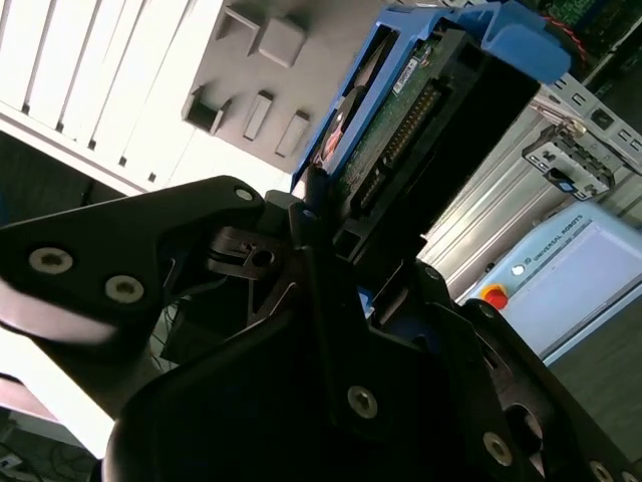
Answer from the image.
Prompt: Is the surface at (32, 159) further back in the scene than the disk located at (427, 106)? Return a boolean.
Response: True

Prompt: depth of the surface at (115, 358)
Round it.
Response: Maybe 7 centimeters.

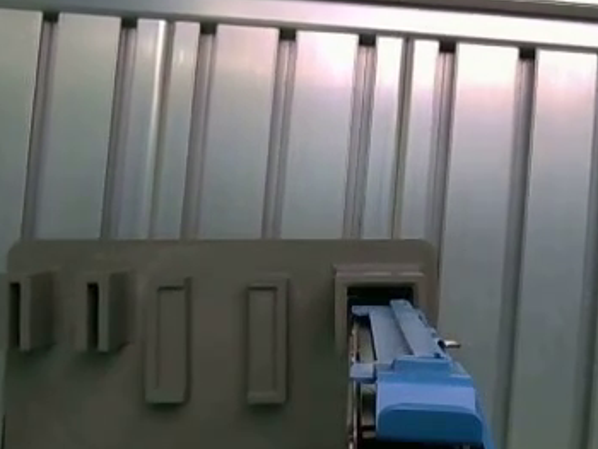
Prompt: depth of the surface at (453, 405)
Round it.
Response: Maybe 11 centimeters.

